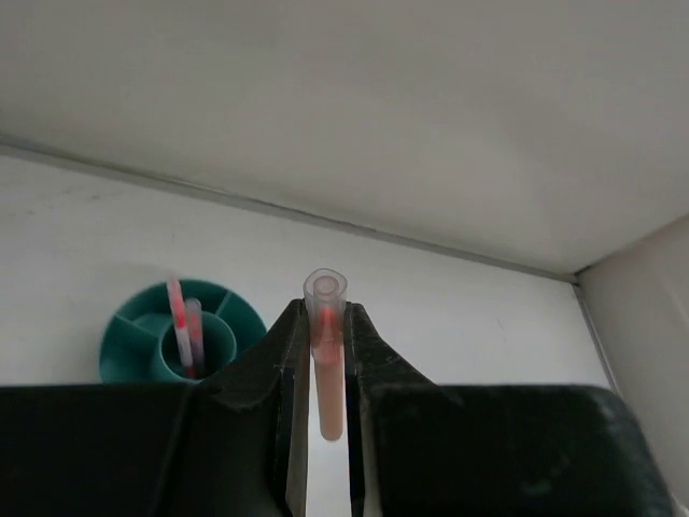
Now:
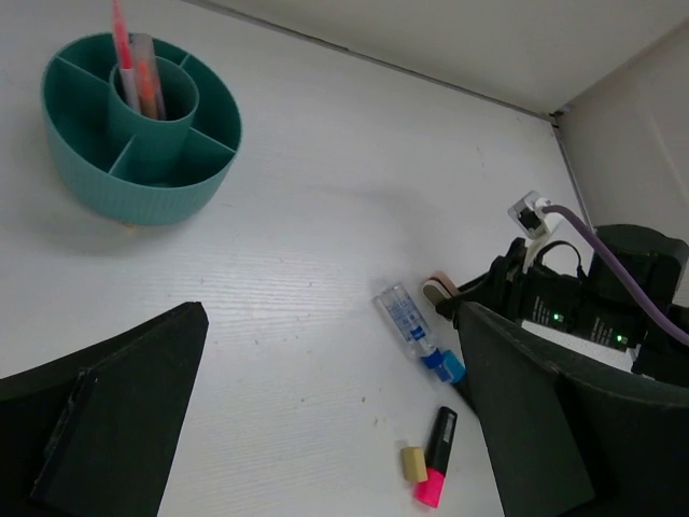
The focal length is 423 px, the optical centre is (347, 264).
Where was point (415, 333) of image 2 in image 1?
out of view
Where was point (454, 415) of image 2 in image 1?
out of view
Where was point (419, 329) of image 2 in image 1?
out of view
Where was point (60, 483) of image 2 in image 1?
on the gripper
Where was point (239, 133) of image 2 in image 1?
hidden
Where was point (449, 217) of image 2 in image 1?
hidden
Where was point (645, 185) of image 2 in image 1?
[673, 358]
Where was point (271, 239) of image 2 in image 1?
hidden
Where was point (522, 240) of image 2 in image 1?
hidden
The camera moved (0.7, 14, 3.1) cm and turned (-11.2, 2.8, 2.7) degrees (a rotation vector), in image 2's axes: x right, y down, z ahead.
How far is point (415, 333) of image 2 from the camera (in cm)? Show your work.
In image 1: out of view, so can't triangulate
Depth by eye ≈ 48.2 cm
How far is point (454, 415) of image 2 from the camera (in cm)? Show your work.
In image 1: out of view, so can't triangulate
Depth by eye ≈ 48.9 cm
